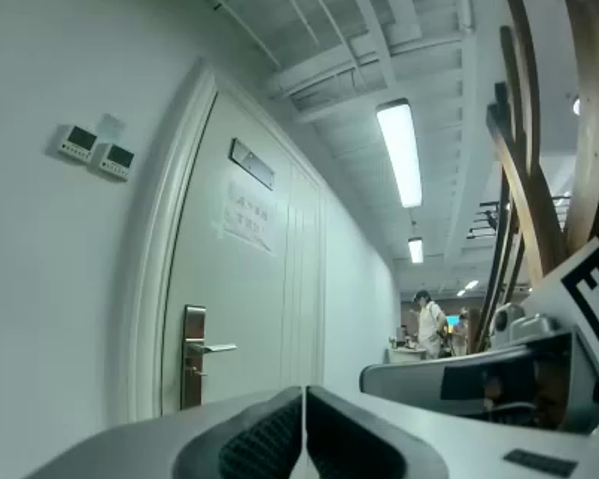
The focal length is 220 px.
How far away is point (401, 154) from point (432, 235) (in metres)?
2.43

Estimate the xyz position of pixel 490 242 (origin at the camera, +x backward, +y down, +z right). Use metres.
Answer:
(-3.353, -0.071, 3.432)

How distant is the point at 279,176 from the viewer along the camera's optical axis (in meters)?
1.16

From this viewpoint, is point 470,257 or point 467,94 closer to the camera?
point 467,94

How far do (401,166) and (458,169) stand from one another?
2.963ft

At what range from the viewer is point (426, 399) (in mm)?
98

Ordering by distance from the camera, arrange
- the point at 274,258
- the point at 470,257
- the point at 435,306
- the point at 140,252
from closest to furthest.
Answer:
the point at 140,252, the point at 274,258, the point at 435,306, the point at 470,257

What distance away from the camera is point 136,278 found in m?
0.47

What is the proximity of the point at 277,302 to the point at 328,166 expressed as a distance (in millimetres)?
1286

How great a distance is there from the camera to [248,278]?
84.5cm

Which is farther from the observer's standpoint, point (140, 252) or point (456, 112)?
point (456, 112)

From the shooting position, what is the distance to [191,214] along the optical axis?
2.232 ft

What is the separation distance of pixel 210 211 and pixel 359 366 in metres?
1.94

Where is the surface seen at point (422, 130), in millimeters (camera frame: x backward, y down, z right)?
(-1627, -896, 962)

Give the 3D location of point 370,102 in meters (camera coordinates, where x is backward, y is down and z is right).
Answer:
(-1.170, -0.778, 0.386)

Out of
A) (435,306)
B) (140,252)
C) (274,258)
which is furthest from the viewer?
(435,306)

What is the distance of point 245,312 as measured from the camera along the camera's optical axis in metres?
0.80

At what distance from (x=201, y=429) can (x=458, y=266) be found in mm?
4774

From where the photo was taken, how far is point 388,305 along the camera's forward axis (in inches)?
130.53

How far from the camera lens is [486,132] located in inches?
49.71

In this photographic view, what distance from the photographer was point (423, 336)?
2701mm

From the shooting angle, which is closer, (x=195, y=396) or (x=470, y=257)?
(x=195, y=396)

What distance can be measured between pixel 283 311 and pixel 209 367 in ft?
1.49
